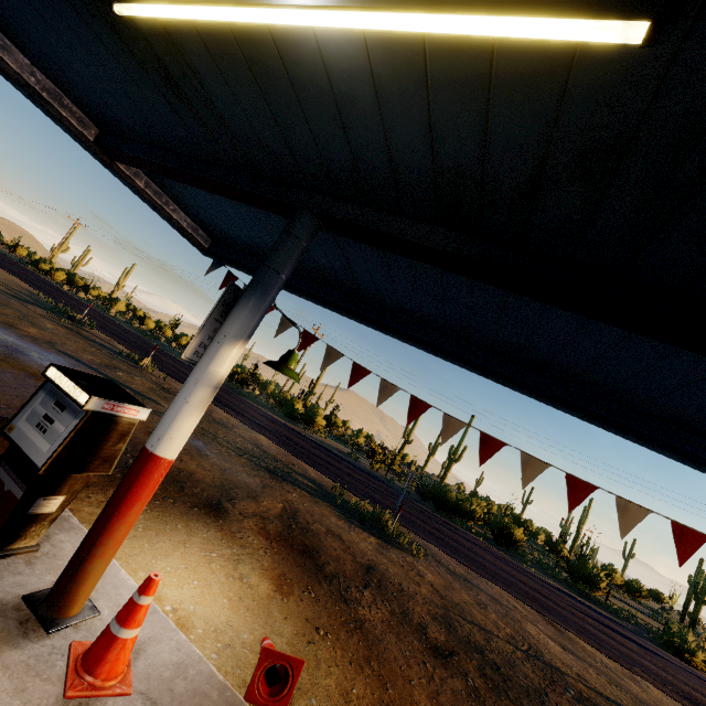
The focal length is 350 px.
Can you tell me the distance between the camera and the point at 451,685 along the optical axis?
4.90 meters

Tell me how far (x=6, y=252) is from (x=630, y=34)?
229 ft

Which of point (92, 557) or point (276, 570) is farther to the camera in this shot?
point (276, 570)

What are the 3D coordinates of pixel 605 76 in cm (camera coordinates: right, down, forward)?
(103, -112, 144)

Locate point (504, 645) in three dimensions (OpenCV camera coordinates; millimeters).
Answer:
(2954, 5704, 6875)

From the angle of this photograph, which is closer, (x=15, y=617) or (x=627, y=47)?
(x=627, y=47)

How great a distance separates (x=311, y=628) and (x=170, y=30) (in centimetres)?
614

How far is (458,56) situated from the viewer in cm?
165

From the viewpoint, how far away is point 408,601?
658cm

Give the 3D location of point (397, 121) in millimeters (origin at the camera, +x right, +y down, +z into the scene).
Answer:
(273, -1410, 2154)

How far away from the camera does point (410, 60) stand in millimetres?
1776

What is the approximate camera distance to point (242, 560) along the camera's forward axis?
5059 mm

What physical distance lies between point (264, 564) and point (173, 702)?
2.75 m

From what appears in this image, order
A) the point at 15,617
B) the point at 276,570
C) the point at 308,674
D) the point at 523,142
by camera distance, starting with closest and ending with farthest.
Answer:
the point at 523,142, the point at 15,617, the point at 308,674, the point at 276,570

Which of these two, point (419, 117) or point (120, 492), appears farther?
point (120, 492)

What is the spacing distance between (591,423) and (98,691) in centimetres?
522

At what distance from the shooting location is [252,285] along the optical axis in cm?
319

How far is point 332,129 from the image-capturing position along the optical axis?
250 centimetres

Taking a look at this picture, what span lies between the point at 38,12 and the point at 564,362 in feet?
19.6

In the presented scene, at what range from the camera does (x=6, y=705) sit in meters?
2.06

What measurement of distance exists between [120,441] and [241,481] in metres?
5.26

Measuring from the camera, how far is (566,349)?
143 inches

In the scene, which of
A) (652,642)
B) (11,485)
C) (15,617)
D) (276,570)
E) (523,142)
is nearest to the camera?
(523,142)
